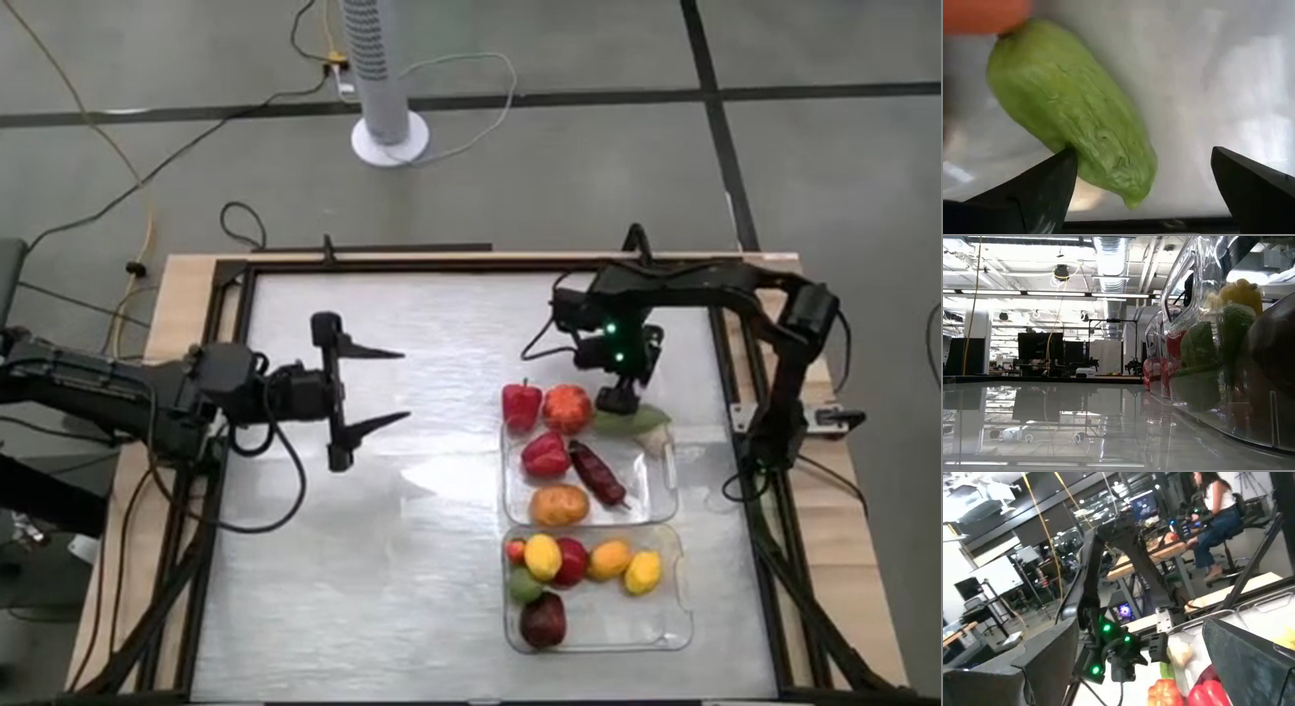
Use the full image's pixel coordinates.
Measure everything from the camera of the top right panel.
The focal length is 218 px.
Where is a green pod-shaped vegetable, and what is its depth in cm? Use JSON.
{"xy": [1076, 105], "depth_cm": 9.8}
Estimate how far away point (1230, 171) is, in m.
0.09
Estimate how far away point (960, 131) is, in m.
0.18
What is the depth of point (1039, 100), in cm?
9.3
